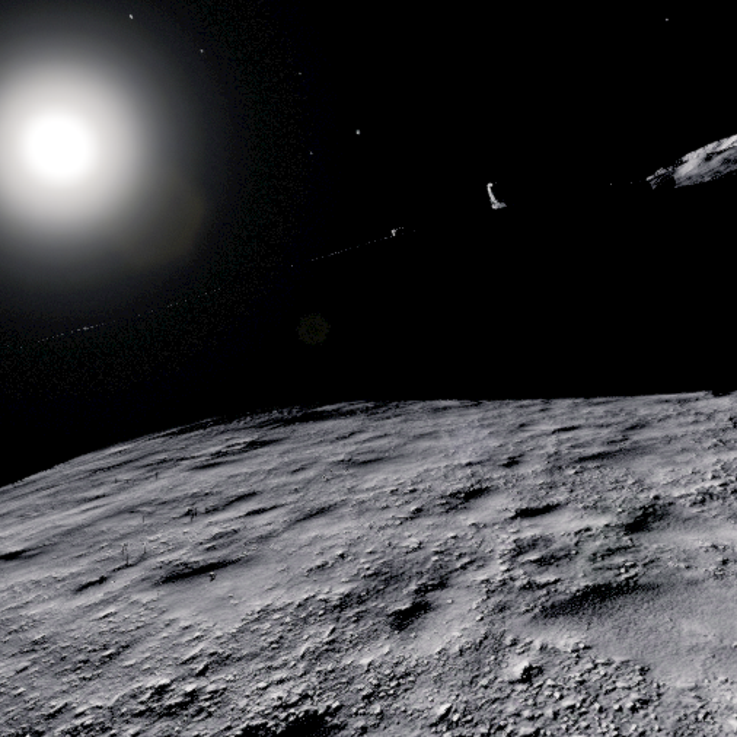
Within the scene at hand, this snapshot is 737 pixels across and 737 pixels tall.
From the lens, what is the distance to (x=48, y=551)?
23.7 ft

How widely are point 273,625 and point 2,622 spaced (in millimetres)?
3365

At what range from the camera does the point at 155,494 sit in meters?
9.30

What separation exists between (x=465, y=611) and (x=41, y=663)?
12.3 ft

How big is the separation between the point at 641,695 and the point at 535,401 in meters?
10.2

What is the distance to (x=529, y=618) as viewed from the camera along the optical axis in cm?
342

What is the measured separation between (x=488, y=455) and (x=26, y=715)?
6.70 m

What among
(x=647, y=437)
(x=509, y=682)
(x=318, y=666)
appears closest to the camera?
(x=509, y=682)

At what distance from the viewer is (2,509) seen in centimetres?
1147

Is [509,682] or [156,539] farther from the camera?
[156,539]

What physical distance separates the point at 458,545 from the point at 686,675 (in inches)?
96.1

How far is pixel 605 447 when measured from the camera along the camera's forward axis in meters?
7.51

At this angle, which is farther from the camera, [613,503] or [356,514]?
[356,514]

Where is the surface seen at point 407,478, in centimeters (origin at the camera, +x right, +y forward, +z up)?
(65, 761, -185)

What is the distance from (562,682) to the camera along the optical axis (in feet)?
8.98

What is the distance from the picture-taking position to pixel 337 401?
1686cm

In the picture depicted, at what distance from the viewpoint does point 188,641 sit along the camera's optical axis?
397 cm

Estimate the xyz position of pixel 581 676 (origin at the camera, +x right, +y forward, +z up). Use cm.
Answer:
(131, 276, -189)

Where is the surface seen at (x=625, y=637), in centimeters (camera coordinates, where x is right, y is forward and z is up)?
(173, 303, -182)

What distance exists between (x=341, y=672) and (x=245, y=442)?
10.2 m

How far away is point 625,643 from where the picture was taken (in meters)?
2.97

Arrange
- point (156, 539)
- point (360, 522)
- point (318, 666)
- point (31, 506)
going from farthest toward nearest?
point (31, 506), point (156, 539), point (360, 522), point (318, 666)

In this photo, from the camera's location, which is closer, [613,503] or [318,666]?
[318,666]
